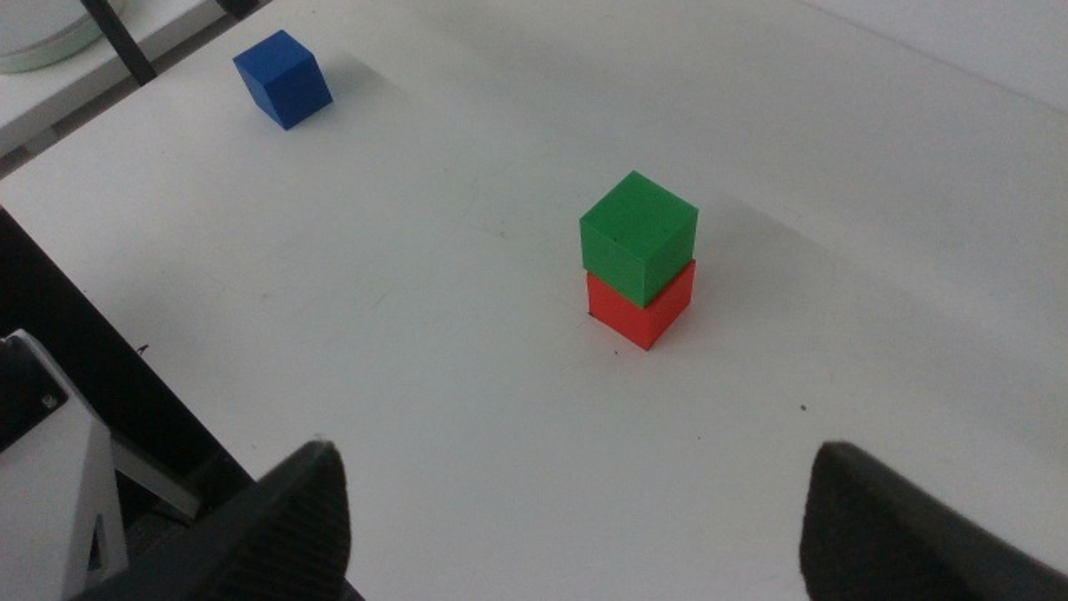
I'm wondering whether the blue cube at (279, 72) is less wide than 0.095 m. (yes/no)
yes
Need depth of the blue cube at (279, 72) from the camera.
about 0.605 m
